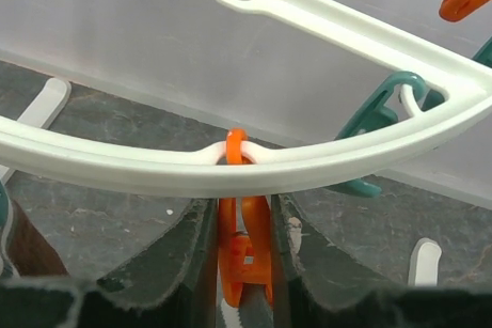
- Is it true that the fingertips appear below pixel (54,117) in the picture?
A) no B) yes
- B) yes
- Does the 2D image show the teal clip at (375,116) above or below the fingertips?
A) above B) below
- A) above
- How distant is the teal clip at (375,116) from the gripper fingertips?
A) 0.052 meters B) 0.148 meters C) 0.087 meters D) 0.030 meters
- A) 0.052 meters
